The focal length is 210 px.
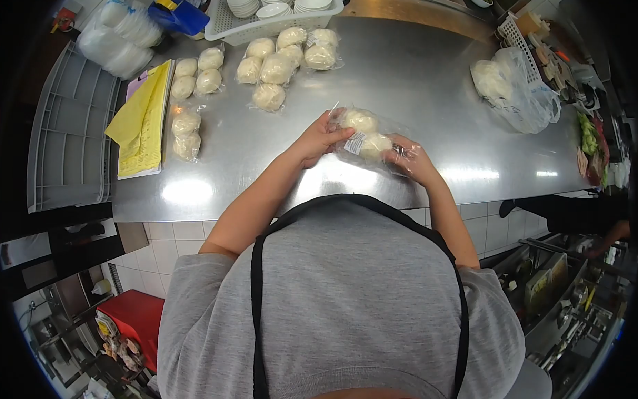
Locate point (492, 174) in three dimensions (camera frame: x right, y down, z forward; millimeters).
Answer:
(448, -66, 411)

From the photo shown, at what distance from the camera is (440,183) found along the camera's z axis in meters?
0.332

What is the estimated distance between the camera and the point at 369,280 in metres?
0.166

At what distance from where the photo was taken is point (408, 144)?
1.105 feet

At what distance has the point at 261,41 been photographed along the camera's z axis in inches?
14.40

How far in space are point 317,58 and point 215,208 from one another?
39.0 centimetres

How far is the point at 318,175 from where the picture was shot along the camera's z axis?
909 mm

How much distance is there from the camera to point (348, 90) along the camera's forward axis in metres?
1.144

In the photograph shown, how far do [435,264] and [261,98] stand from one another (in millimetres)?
403

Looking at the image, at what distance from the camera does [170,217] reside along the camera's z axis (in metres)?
0.441

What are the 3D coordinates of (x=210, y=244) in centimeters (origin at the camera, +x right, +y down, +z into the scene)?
(-16.5, 6.9, 28.7)

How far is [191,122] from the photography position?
1.223 ft

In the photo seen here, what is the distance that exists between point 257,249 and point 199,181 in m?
0.340

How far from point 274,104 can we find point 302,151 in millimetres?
137

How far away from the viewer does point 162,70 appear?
0.396m

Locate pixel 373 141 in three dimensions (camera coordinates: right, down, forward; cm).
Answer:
(9.2, -9.8, 33.8)

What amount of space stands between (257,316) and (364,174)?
0.880 meters
